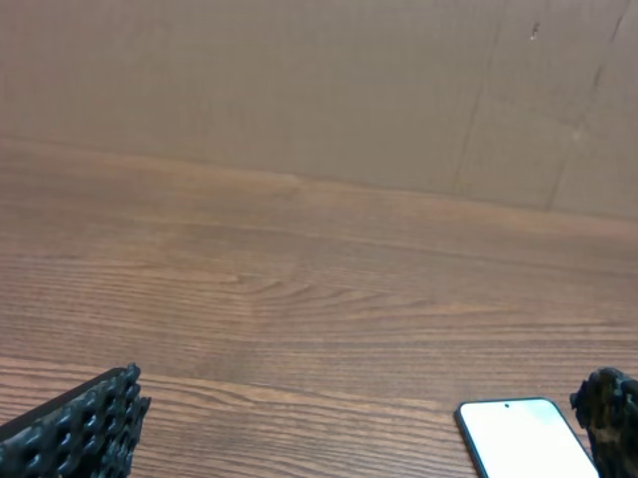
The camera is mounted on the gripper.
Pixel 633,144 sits 56.3 cm from the camera.
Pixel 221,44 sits 54.9 cm from the camera.
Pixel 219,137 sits 60.5 cm from the camera.
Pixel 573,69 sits 52.5 cm from the camera.
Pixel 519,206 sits 60.7 cm from the camera.
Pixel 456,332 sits 36.5 cm from the camera.
